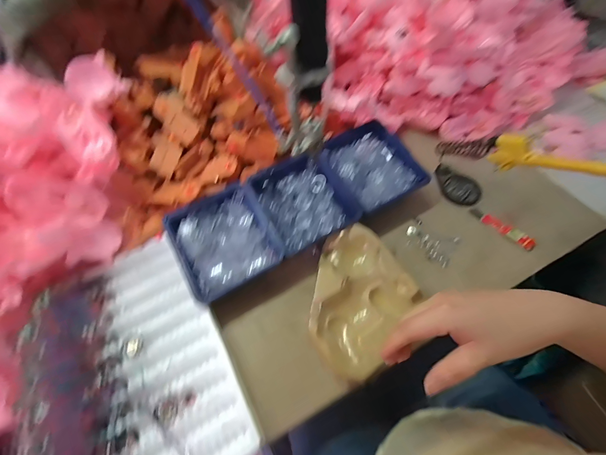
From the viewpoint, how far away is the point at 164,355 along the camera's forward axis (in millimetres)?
399

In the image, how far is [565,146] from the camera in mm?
533

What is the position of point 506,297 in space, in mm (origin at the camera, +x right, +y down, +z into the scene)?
(170, 59, 236)

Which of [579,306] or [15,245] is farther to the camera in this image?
[15,245]

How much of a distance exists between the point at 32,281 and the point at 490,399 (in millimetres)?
719

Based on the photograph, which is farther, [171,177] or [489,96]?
[489,96]

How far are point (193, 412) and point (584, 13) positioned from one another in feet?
4.457

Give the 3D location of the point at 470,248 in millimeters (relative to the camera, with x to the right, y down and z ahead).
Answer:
(276, 34, 466)

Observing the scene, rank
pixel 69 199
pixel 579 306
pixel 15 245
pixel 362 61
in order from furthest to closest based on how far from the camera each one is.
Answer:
pixel 362 61 > pixel 69 199 > pixel 15 245 > pixel 579 306

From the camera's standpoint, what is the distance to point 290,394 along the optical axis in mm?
391

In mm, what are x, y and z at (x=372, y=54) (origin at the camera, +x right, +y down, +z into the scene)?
(148, -367, 599)

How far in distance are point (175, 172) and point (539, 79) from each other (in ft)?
2.502

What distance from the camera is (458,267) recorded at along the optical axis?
0.448 meters

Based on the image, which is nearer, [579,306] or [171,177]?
[579,306]

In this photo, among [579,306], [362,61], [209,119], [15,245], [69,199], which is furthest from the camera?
[362,61]

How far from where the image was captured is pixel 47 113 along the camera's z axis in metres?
0.392

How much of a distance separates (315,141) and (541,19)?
0.729 meters

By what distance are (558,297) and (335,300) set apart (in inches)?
9.85

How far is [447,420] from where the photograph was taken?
35.9 cm

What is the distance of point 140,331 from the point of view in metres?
0.418

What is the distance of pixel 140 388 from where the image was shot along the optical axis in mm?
368

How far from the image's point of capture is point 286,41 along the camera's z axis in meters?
0.249

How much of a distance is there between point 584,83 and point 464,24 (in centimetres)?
42.3
